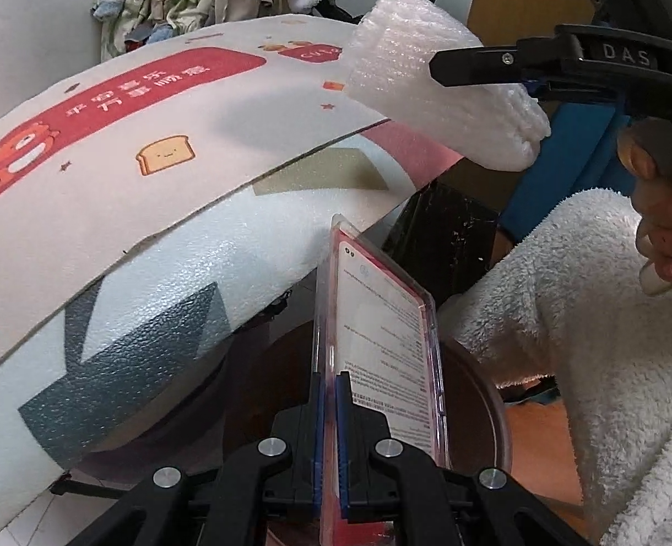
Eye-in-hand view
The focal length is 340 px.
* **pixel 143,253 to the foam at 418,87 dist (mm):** 160
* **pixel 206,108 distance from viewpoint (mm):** 252
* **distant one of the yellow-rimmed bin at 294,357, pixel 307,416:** no yellow-rimmed bin in this image
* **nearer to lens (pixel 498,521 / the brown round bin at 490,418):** pixel 498,521
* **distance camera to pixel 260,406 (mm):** 283
